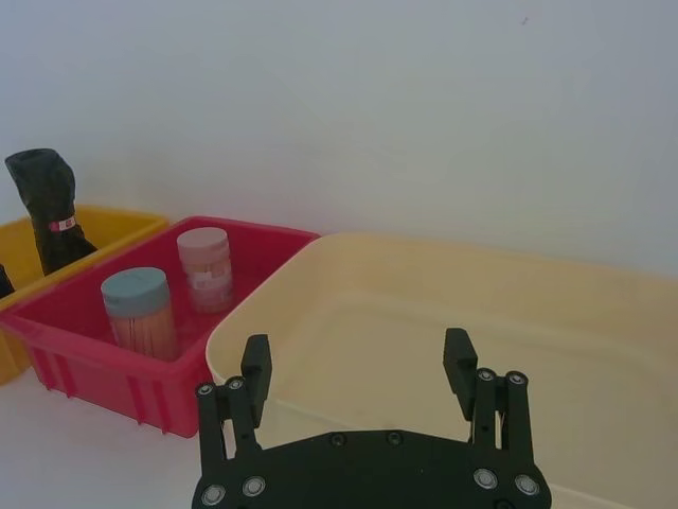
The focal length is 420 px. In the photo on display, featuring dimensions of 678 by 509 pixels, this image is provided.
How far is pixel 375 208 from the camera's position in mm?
452

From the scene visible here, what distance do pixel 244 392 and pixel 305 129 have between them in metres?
0.345

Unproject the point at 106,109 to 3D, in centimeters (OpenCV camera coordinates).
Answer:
(-28.0, -17.3, 49.2)

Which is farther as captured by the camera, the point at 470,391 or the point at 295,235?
the point at 295,235

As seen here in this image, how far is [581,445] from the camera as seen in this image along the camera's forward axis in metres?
0.290

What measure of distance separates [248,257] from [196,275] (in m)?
0.091

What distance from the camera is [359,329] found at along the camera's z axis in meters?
0.416

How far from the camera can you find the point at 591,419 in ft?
1.014

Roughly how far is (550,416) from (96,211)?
0.549 metres

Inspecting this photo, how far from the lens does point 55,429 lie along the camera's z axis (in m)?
0.306

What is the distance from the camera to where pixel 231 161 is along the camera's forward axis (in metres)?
0.477

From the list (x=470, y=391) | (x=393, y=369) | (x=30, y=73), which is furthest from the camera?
(x=30, y=73)

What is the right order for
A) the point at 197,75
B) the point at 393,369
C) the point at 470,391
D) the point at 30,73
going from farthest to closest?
the point at 30,73
the point at 197,75
the point at 393,369
the point at 470,391

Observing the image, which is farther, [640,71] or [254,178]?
[254,178]

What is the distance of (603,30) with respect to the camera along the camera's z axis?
0.332 m

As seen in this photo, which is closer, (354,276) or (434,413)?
(434,413)

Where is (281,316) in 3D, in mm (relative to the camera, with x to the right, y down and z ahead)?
(-53, 55, 373)

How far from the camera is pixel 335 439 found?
0.114m

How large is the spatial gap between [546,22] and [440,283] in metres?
0.249

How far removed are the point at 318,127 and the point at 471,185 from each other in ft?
0.549

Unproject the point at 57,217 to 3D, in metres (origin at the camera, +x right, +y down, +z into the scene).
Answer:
(-0.292, -0.038, 0.426)

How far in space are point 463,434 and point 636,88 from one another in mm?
313

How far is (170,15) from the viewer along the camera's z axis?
1.397 feet
